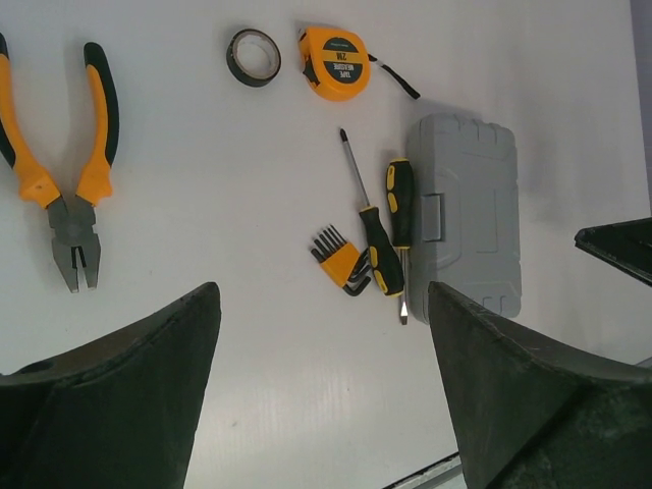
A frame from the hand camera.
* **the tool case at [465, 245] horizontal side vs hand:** right
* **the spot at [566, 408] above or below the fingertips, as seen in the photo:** below
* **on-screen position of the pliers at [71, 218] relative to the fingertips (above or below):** above
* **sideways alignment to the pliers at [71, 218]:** left 15.5 cm
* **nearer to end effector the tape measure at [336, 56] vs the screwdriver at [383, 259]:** the screwdriver
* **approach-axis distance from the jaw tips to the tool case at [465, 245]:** 15.0 cm
